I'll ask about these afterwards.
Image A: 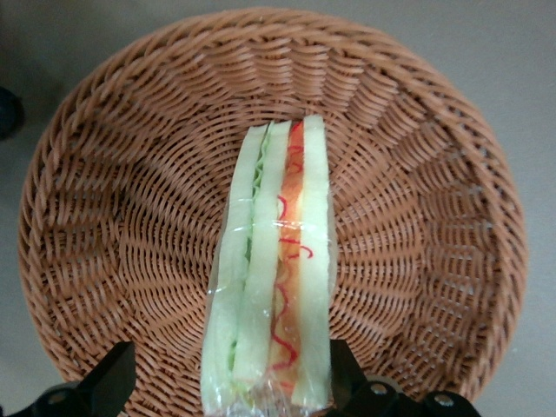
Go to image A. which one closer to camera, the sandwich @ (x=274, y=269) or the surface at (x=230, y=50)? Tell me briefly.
The sandwich @ (x=274, y=269), I think.

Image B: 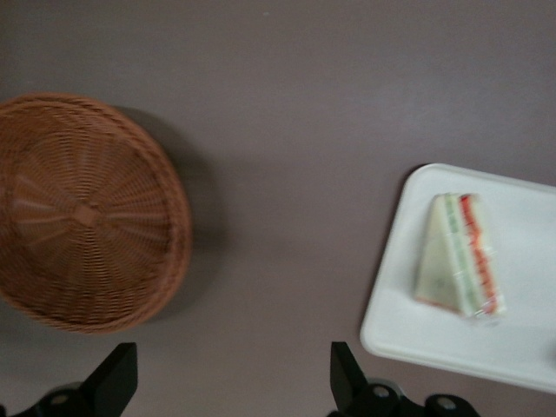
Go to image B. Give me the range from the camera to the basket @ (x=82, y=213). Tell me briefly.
The basket @ (x=82, y=213) sits about 43.3 cm away.

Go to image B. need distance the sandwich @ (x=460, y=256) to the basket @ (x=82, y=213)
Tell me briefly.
About 46.0 cm.

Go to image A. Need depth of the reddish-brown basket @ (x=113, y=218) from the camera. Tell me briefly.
It's roughly 23.0 cm from the lens.

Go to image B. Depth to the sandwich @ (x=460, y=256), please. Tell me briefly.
Depth: 36.9 cm.

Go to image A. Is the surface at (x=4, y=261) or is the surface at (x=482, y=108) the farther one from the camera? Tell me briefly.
The surface at (x=4, y=261) is the more distant one.

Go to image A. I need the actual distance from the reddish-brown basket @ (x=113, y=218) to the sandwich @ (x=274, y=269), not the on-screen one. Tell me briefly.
Around 14.4 cm.

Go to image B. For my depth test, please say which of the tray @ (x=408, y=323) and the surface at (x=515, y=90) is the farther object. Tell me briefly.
The tray @ (x=408, y=323) is farther.

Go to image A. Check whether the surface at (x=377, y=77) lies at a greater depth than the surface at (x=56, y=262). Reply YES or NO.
NO.

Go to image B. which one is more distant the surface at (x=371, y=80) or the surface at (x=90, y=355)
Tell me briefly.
The farther one is the surface at (x=90, y=355).

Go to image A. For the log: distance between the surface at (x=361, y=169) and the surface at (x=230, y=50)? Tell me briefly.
I get 10.4 cm.

